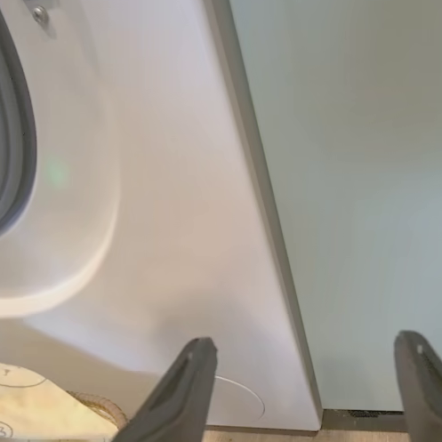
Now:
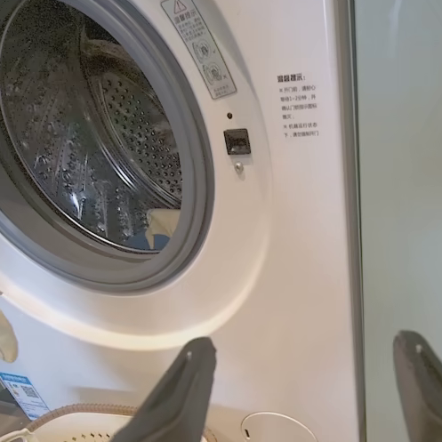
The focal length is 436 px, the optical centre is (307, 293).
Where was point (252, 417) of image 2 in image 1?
hidden
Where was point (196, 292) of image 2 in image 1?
[54, 230]
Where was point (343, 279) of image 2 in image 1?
[242, 186]
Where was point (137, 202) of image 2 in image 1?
out of view
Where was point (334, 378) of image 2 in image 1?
[263, 325]
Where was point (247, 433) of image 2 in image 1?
hidden
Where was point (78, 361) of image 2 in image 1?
out of view
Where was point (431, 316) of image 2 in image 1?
[379, 226]
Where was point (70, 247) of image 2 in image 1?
out of view
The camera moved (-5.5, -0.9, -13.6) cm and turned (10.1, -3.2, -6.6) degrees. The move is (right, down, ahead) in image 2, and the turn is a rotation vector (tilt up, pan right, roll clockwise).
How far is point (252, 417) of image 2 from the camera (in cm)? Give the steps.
Match in image 1: hidden, so can't triangulate
Depth by eye ≈ 58.2 cm
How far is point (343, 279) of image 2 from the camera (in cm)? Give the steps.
Match in image 1: (242, 186)
Lens distortion: small
Corrected for the turn = (242, 186) rotated by (-10.1, 3.2, 6.6) degrees = (276, 260)
Shift in x = 276 − 343 = -67 px
Pixels from centre = 276 − 307 = -31 px
Depth = (focal length × move right − pixels from centre × move ahead) / shift = (436 × (-5.5) − (-31) × (-13.6)) / (-67) = (-2398 − 421.6) / (-67) = -2819.6 / (-67) = 42.1 cm
